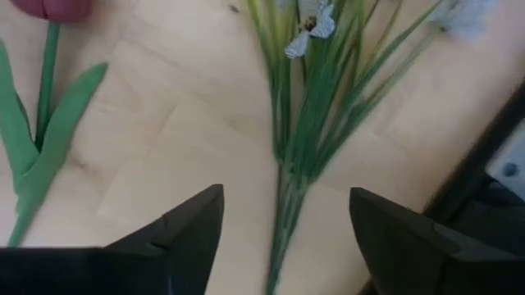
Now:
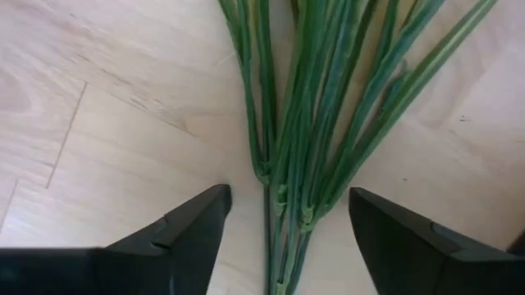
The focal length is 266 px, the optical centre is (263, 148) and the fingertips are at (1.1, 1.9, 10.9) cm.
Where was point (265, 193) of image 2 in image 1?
[279, 168]
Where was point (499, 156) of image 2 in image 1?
[413, 150]
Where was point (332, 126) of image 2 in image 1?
[320, 130]
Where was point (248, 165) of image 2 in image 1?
[270, 152]
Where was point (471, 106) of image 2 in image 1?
[398, 121]
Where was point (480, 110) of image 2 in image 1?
[403, 124]
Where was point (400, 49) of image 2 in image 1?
[358, 88]
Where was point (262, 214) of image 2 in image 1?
[275, 181]
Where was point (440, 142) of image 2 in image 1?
[381, 141]
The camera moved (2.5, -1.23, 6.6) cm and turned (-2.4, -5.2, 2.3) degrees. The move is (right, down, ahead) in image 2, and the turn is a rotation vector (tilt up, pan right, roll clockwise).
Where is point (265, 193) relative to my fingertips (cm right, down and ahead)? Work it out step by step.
In image 1: (279, 168)
Lens distortion: small
With the camera's turn undone = (279, 168) rotated by (2.4, 5.2, -2.3) degrees = (304, 156)
Shift in x = 304 - 265 = 39 px
Pixels from centre = 304 - 263 = 41 px
Depth = (focal length * move right - pixels from centre * move ahead) / shift = (266 * 2.5 - 41 * 6.6) / 39 = (665 - 270.6) / 39 = 394.4 / 39 = 10.1 cm
Right of the camera = (x - centre x) * depth / focal length = (265 - 263) * 10.1 / 266 = 0.1 cm
Down from the camera = (y - centre y) * depth / focal length = (193 - 148) * 10.1 / 266 = 1.7 cm
From the fingertips = (right, down, depth) - fingertips = (0.1, 1.7, 10.1) - (1.1, 1.9, 10.9) = (-1.0, -0.2, -0.8) cm
Is that point where the fingertips would close? yes
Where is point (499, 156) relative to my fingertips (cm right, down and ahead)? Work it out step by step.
In image 1: (413, 150)
Lens distortion: small
With the camera's turn undone = (413, 150) rotated by (2.4, 5.2, -2.3) degrees = (447, 132)
Shift in x = 447 - 499 = -52 px
Pixels from centre = 447 - 263 = 184 px
Depth = (focal length * move right - pixels from centre * move ahead) / shift = (266 * 2.5 - 184 * 6.6) / (-52) = (665 - 1214.4) / (-52) = -549.4 / (-52) = 10.6 cm
Right of the camera = (x - centre x) * depth / focal length = (499 - 263) * 10.6 / 266 = 9.4 cm
Down from the camera = (y - centre y) * depth / focal length = (156 - 148) * 10.6 / 266 = 0.3 cm
From the fingertips = (right, down, depth) - fingertips = (9.4, 0.3, 10.6) - (1.1, 1.9, 10.9) = (8.3, -1.6, -0.3) cm
Is that point where the fingertips would close? no
